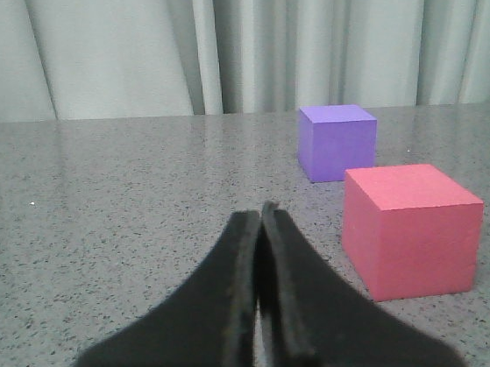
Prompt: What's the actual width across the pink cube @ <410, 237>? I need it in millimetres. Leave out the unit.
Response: 86

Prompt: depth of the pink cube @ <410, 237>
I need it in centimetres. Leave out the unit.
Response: 23.9

